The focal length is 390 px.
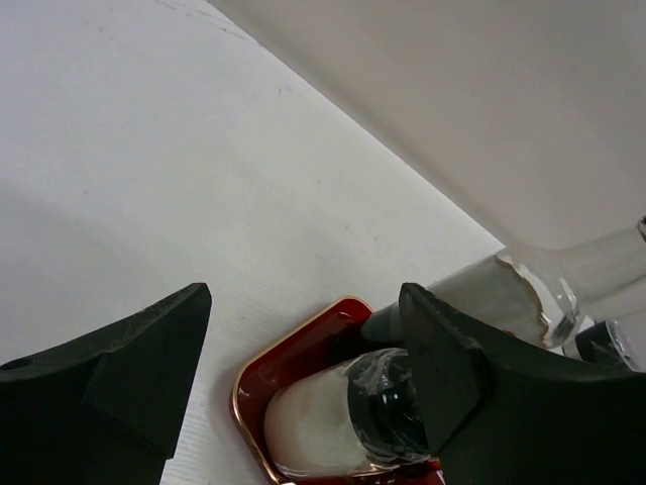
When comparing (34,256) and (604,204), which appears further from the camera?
(604,204)

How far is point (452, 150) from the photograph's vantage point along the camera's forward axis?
60.3cm

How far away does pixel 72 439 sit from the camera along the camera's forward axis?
6.6 centimetres

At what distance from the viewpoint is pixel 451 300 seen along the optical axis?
261mm

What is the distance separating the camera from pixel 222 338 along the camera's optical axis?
0.28m

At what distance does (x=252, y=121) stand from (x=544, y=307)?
1.094ft

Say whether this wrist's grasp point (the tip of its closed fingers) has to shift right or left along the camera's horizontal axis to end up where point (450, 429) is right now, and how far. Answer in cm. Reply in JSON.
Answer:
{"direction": "right", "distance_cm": 3.7}

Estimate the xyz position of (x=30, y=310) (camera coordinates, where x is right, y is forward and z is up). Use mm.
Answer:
(-162, 221, -35)

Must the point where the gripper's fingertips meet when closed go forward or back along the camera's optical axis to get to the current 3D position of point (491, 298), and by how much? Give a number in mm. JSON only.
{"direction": "forward", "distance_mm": 89}

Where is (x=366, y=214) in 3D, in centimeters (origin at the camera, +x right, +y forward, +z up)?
(6.3, 48.0, 4.1)

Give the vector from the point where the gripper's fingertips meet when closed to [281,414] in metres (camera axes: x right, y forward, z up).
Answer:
(-0.018, 0.105, -0.091)

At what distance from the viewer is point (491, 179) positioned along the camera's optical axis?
0.63 meters

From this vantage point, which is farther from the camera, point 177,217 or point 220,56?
point 220,56

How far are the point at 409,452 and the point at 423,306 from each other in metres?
0.11

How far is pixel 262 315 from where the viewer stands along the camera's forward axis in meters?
0.32

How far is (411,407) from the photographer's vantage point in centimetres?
19.3

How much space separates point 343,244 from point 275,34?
305 mm

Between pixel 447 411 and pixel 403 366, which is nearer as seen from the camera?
pixel 447 411

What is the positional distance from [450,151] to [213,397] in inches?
19.96

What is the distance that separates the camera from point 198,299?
0.440ft

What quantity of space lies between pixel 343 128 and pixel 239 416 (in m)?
0.41

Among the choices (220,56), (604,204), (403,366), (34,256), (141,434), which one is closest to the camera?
(141,434)

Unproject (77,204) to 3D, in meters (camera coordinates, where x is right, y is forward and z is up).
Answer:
(-0.162, 0.266, 0.030)

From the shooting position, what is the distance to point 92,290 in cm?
24.6

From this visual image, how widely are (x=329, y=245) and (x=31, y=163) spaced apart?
0.846ft

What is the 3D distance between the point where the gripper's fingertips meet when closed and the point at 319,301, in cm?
21.5

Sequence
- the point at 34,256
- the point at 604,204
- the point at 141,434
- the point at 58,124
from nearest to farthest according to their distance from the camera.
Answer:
the point at 141,434
the point at 34,256
the point at 58,124
the point at 604,204
